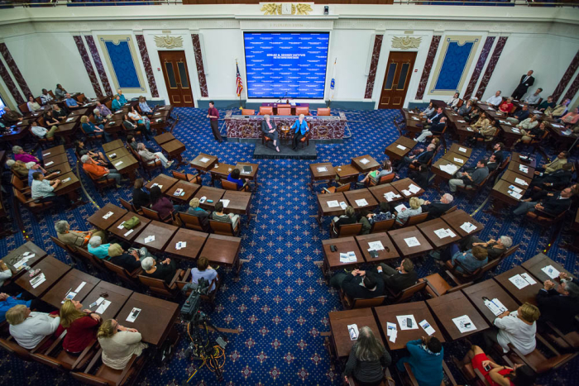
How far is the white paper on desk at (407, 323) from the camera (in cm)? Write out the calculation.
Endpoints: (396, 316), (418, 328)
Physical size ≈ 37.4 cm
Size in pixels = √((418 − 396)² + (328 − 316)²) = 25 px
Focal length ≈ 260 px
Depth = focal length × physical size / size in pixels = 260 × 37.4 / 25 = 389.0 cm
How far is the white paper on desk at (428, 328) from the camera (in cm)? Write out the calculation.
Endpoints: (421, 321), (433, 334)
Physical size ≈ 26.8 cm
Size in pixels = √((433 − 421)² + (334 − 321)²) = 18 px
Depth = focal length × physical size / size in pixels = 260 × 26.8 / 18 = 387.1 cm
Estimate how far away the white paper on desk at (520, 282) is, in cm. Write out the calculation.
Endpoints: (508, 278), (529, 284)
Physical size ≈ 36.7 cm
Size in pixels = √((529 − 508)² + (284 − 278)²) = 22 px
Depth = focal length × physical size / size in pixels = 260 × 36.7 / 22 = 433.7 cm
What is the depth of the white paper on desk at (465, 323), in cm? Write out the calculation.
Endpoints: (452, 318), (476, 329)
Physical size ≈ 40.0 cm
Size in pixels = √((476 − 452)² + (329 − 318)²) = 26 px
Depth = focal length × physical size / size in pixels = 260 × 40.0 / 26 = 400.0 cm
